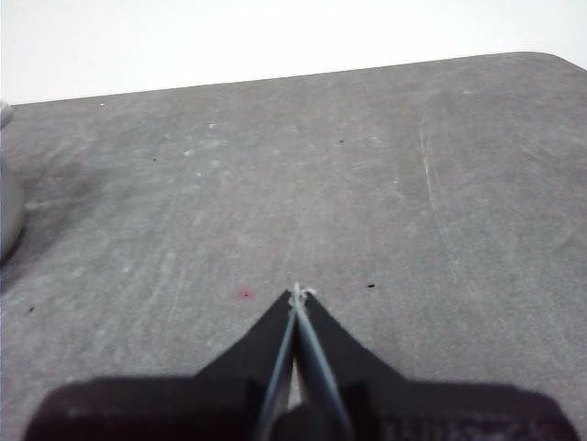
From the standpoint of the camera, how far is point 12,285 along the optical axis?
0.324m

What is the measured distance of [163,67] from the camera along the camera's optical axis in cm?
70.3

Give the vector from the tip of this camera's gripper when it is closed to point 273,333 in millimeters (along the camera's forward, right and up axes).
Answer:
(-37, -6, -1)

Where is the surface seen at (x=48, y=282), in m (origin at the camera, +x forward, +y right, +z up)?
(0.323, -0.196, -0.049)

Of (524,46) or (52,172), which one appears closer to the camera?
(52,172)

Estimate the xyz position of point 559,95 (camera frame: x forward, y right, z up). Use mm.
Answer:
(532, 331, 159)

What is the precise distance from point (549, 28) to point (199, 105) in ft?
1.920

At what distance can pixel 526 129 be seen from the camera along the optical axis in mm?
462

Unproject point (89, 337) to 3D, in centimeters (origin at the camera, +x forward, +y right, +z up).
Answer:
(27.4, -13.9, -7.8)

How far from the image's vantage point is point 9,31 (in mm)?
663

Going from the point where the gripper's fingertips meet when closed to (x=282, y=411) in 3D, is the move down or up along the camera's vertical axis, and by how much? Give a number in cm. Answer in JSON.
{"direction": "down", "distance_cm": 1.7}

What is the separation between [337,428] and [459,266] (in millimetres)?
245

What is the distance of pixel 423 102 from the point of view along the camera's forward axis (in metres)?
0.556

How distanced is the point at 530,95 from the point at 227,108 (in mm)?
414

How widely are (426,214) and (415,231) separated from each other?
26 millimetres

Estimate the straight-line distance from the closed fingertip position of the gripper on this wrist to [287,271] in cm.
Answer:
17.6

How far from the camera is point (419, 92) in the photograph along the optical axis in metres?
0.591

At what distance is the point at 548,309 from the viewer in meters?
0.259

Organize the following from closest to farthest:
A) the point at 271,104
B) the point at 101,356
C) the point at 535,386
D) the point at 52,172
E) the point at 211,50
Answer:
the point at 535,386, the point at 101,356, the point at 52,172, the point at 271,104, the point at 211,50

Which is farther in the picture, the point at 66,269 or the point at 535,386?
the point at 66,269

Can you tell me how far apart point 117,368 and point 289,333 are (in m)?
0.194

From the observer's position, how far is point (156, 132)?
55.7 centimetres

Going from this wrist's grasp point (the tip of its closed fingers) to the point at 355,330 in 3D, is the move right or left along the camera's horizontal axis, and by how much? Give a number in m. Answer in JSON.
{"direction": "right", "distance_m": 0.034}

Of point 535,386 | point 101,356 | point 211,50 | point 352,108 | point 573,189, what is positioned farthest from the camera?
point 211,50

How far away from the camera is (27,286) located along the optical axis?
0.321 meters

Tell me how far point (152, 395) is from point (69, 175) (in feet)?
1.612

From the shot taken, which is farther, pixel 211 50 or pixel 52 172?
pixel 211 50
